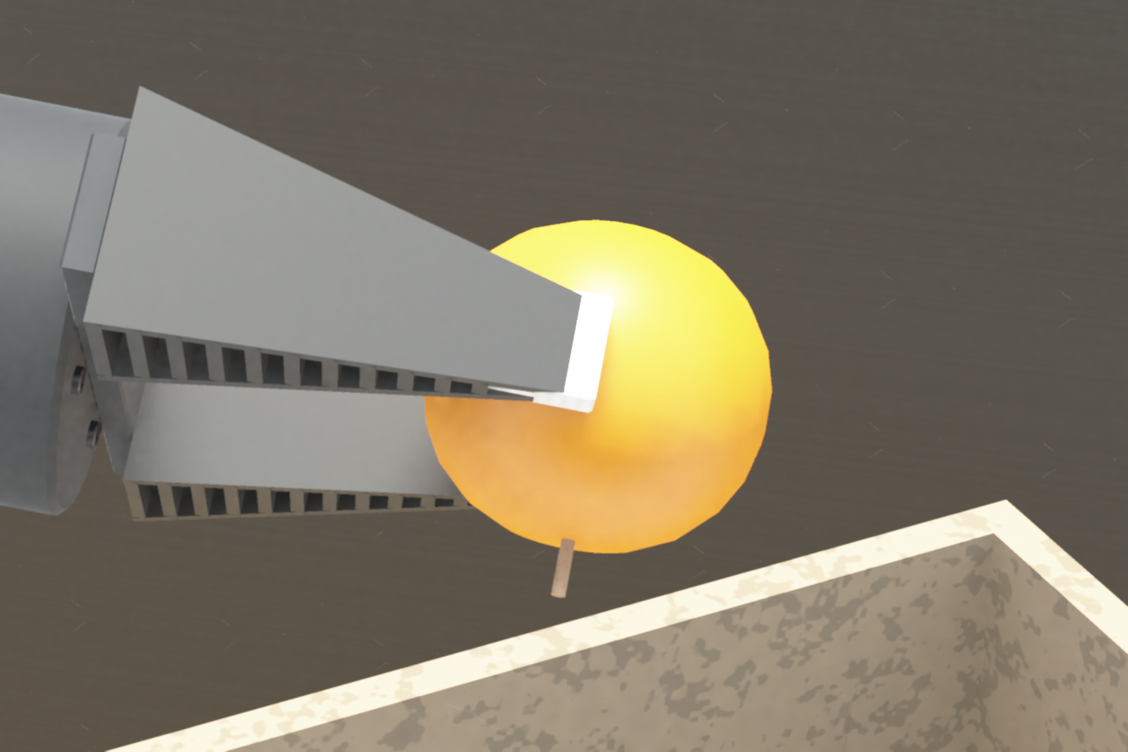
distance from camera to pixel 977,633 (mm): 414
pixel 706,249 camera distance (mm): 868
camera-to-pixel 1022,353 distance (mm): 865
